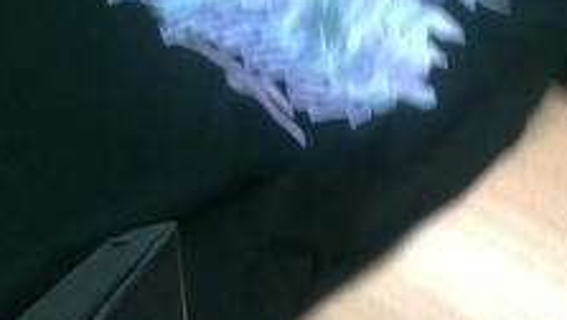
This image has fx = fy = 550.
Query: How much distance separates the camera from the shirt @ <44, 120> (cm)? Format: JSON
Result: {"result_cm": 24.5}
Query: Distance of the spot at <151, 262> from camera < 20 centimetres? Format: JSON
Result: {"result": true}
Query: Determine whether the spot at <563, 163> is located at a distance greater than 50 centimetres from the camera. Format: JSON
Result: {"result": false}
